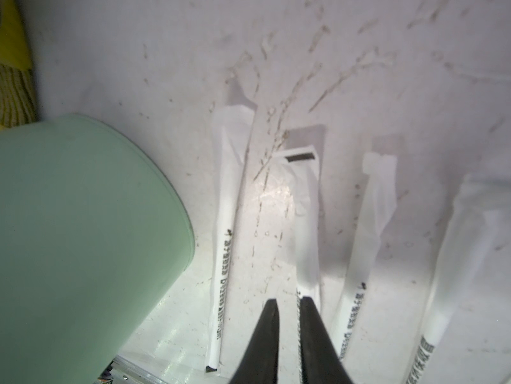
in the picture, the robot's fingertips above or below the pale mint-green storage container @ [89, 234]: below
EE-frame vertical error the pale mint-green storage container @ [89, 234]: 39 millimetres up
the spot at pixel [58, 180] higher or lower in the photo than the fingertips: higher
